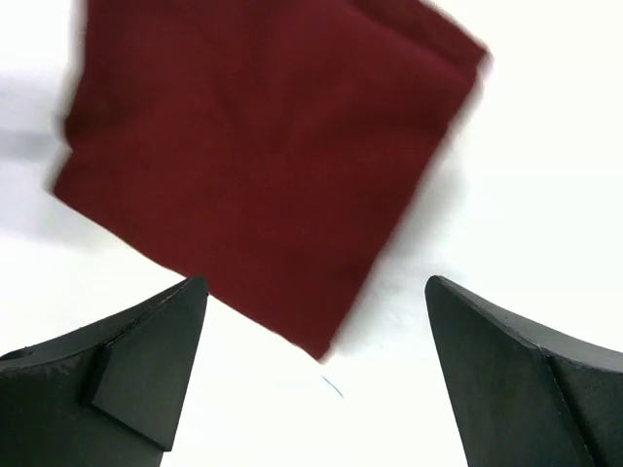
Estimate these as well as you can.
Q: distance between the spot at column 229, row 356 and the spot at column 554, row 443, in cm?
26.1
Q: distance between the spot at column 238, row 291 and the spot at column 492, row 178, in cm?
17.1
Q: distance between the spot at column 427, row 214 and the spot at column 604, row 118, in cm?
10.3
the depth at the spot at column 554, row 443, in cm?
7.0
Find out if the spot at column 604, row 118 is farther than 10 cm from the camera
Yep.
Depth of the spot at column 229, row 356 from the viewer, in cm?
29.9
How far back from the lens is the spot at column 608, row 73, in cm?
19.5
